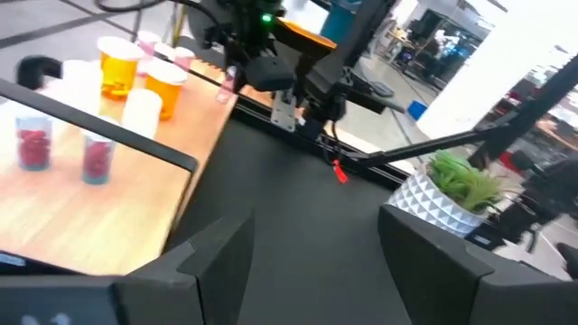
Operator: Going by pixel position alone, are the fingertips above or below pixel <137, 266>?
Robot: above
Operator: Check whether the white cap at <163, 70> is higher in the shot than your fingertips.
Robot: yes
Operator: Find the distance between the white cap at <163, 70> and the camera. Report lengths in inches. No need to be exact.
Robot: 14 in
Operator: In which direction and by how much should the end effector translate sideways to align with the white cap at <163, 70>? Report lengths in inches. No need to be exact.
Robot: 7 in to the left
